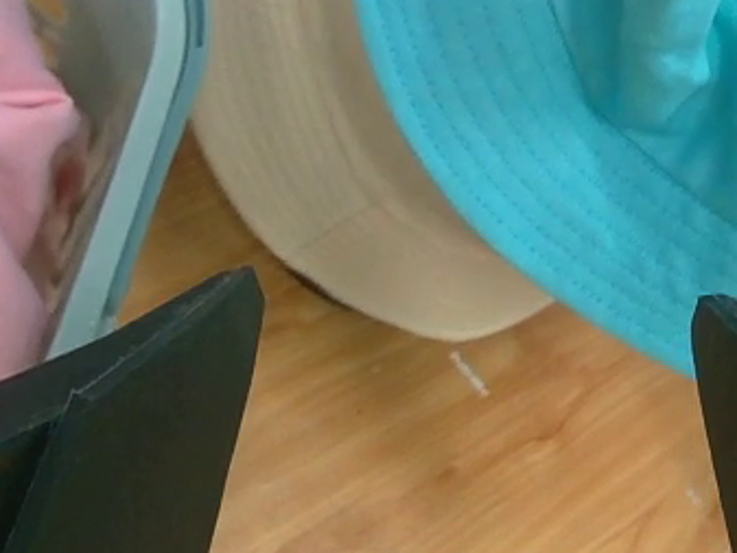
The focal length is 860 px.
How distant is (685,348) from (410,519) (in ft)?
0.599

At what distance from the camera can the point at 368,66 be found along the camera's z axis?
0.819 feet

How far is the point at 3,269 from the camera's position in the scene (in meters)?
0.182

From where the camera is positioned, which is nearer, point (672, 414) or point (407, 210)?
point (407, 210)

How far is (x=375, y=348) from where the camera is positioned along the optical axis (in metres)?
0.397

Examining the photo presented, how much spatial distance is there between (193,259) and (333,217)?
109 mm

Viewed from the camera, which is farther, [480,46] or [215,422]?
[480,46]

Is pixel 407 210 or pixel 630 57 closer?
pixel 630 57

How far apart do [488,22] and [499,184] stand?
0.044 m

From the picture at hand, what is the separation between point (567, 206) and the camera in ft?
0.765

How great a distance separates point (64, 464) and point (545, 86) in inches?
6.66

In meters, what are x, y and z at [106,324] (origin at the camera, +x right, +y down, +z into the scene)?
(-0.056, 0.010, 0.196)

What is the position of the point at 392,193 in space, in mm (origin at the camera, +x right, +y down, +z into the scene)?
(8, -27, 273)

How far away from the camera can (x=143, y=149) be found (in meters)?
0.203

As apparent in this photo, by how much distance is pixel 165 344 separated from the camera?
113 millimetres

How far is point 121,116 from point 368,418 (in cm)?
20.0

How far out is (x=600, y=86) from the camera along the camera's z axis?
216 mm

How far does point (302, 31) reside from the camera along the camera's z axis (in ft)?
0.876

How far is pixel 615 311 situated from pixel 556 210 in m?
0.034

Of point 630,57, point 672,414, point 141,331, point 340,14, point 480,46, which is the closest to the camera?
point 141,331

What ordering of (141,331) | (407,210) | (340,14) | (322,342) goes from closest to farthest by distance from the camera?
(141,331) < (340,14) < (407,210) < (322,342)

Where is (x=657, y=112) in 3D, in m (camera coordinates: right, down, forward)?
(0.074, -0.042, 0.210)

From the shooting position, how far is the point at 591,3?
0.206 metres
